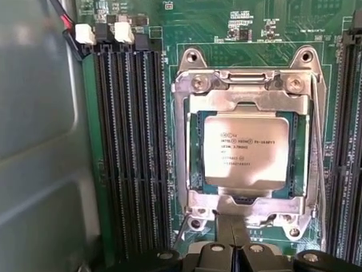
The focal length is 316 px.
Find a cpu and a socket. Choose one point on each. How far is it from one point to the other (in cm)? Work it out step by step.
Cpu: at (245, 152), depth ≈ 16.1 cm
Socket: at (249, 99), depth ≈ 15.5 cm
Offset in the image plane ≈ 2.6 cm
Depth offset = 16.1 − 15.5 = 0.6 cm
Straight-line distance = √(offset in the image plane² + depth offset²) = √(2.6² + 0.6²) = 2.7 cm
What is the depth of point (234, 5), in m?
0.15
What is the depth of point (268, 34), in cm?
15.1
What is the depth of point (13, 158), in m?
0.13
